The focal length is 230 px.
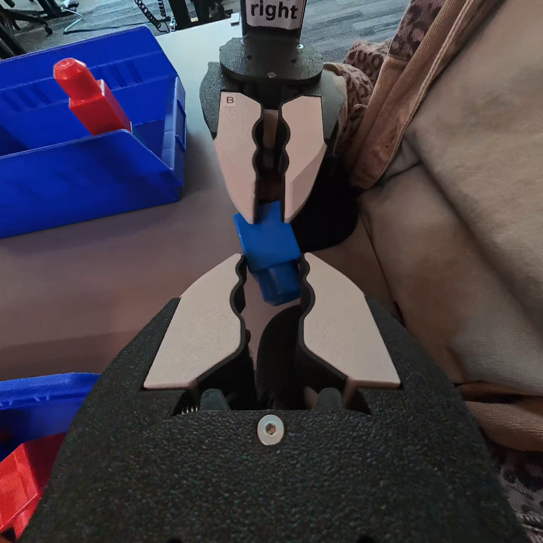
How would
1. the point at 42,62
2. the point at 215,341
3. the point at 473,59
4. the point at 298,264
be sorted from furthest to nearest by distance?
the point at 42,62 > the point at 473,59 > the point at 298,264 > the point at 215,341

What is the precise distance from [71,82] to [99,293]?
0.192 meters

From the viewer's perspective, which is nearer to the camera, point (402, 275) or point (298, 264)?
point (298, 264)

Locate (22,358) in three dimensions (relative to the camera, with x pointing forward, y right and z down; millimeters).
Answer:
(229, -250, 88)

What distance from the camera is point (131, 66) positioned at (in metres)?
0.314

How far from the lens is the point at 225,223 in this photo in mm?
269

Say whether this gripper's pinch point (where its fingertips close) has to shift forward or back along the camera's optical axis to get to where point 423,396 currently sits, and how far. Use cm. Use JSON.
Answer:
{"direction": "back", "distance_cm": 8.5}

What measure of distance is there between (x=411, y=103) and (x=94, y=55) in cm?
39.5

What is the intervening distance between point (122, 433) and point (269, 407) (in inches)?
5.43

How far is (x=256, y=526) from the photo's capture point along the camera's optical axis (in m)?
0.038

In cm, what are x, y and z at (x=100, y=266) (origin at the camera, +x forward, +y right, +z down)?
(26.5, -19.9, -0.5)

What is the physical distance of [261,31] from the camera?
16.6 cm

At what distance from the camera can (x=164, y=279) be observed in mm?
248

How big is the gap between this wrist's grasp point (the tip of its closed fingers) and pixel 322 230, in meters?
0.109

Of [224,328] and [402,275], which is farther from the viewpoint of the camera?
[402,275]

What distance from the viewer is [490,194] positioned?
141 millimetres

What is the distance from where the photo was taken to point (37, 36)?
2.493 m

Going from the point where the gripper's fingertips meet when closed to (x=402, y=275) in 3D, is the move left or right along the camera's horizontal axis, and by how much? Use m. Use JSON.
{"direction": "right", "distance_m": 0.113}

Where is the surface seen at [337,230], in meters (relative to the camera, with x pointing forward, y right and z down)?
(0.233, 0.067, -0.042)

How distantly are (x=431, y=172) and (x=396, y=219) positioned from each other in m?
0.046

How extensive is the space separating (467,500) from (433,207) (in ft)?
0.674

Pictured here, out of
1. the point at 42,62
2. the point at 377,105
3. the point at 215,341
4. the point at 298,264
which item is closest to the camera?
the point at 215,341

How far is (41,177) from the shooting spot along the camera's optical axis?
0.737 ft

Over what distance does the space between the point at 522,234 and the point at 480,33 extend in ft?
0.464

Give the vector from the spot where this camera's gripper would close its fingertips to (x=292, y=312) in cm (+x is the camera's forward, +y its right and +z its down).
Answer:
(5.7, 1.8, 4.5)

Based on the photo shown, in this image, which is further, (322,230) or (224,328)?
(322,230)

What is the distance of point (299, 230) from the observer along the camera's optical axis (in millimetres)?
236
